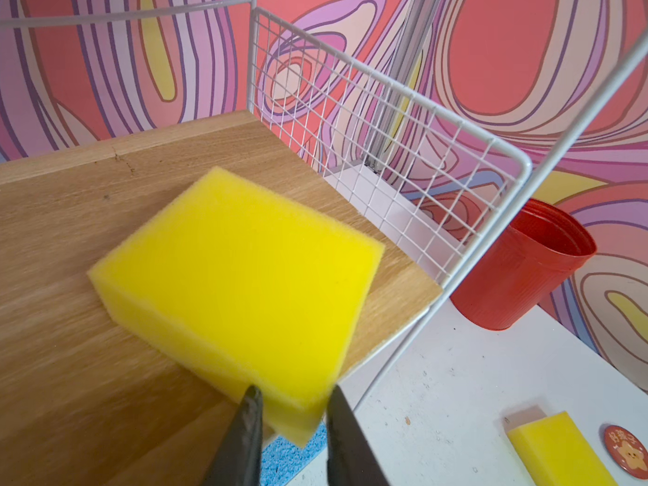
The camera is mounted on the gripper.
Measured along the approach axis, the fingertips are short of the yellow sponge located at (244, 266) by 1.3 in.
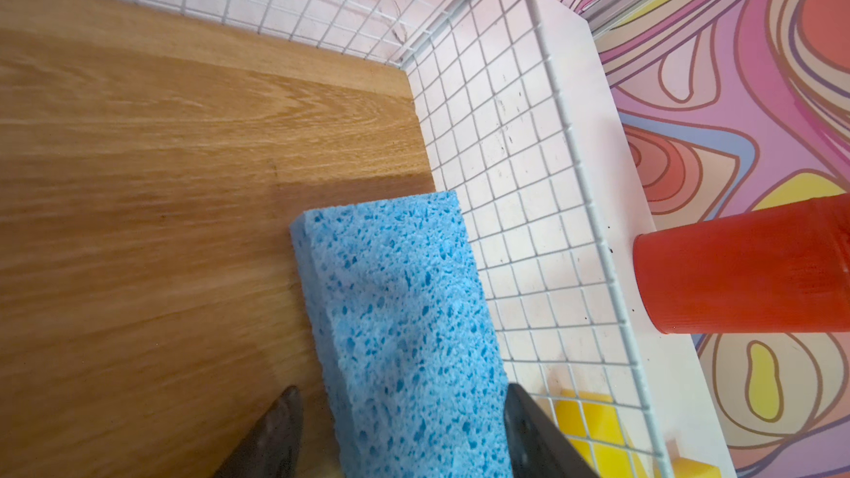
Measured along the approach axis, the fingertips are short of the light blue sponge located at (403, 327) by 1.0 in.
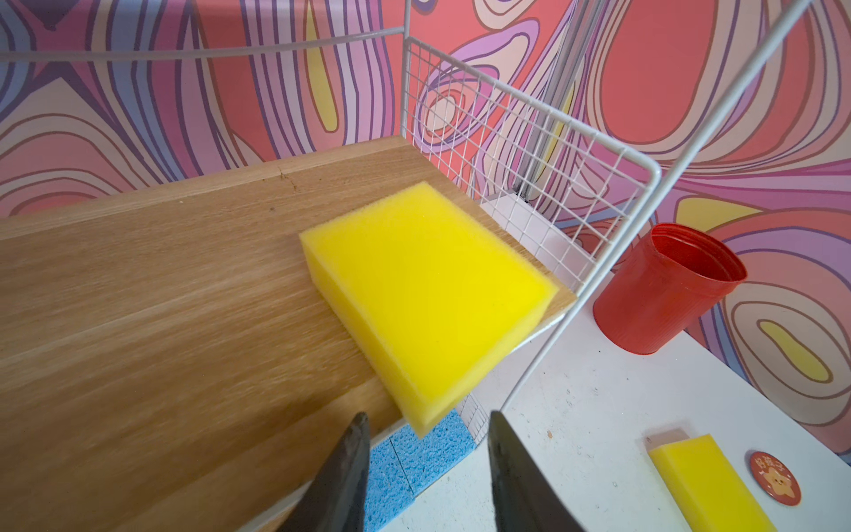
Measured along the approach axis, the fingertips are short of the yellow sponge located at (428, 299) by 1.2 in.
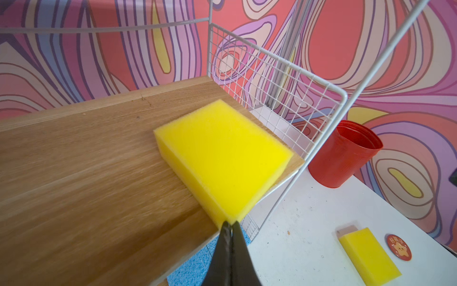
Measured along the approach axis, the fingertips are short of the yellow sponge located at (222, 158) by 1.3 in.
